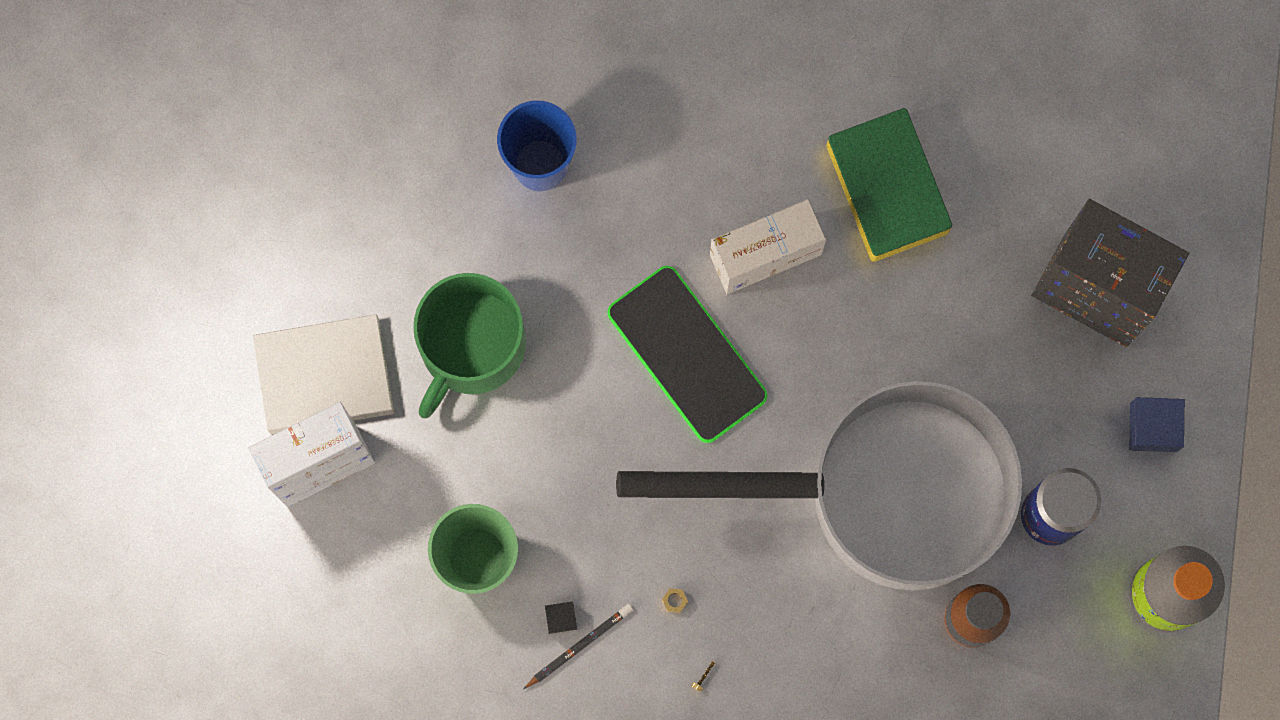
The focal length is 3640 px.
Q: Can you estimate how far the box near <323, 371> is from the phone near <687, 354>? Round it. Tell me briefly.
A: Measured in 3D, the distance from the phone near <687, 354> to the box near <323, 371> is 0.3 m.
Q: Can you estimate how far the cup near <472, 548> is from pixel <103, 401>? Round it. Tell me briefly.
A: Measured in 3D, the distance from pixel <103, 401> to the cup near <472, 548> is 0.3 m.
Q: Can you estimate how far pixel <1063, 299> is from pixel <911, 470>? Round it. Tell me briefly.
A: Measured in 3D, the distance from pixel <911, 470> to pixel <1063, 299> is 0.2 m.
